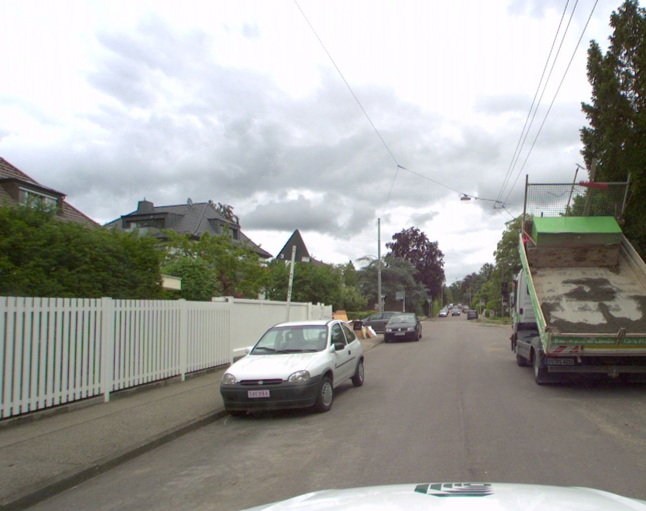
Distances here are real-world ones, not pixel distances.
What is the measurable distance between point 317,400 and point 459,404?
7.21 ft

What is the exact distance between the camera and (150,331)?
32.3 feet

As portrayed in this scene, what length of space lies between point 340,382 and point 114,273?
463 centimetres

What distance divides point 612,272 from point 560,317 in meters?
2.29

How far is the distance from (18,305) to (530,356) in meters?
8.47

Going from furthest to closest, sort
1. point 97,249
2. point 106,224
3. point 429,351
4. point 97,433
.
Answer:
point 429,351, point 106,224, point 97,249, point 97,433

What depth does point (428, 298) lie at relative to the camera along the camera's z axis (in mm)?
76179

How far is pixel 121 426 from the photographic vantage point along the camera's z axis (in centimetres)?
688

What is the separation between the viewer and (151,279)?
1081 centimetres

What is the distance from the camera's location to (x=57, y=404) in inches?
306

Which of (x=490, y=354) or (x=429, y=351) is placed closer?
(x=490, y=354)

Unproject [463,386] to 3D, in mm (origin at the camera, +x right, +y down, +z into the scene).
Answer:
(2776, 2519, 8662)

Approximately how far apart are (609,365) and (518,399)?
1.81 meters

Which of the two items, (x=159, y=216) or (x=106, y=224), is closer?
(x=106, y=224)

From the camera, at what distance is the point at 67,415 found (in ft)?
25.2

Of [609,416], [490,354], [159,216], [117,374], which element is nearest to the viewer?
[609,416]

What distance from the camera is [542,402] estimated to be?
6638mm

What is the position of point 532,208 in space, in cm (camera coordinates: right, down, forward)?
(482, -112, 1011)

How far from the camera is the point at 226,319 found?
1278cm

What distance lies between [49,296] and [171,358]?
2623mm

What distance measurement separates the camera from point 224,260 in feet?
82.8

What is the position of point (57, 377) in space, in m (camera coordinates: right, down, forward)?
(-3.60, 1.77, 7.82)

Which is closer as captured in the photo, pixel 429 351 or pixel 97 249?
pixel 97 249
